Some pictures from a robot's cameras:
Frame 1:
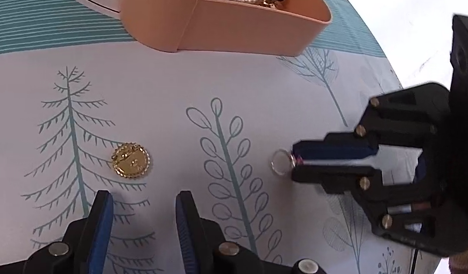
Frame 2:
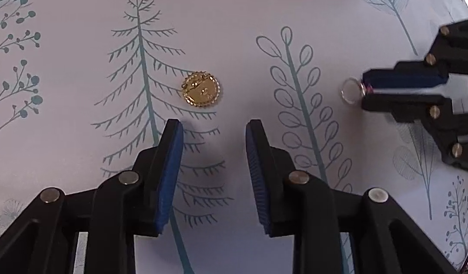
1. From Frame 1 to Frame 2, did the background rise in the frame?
Yes.
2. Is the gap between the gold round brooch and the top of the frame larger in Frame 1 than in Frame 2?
Yes.
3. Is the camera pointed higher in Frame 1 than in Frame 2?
Yes.
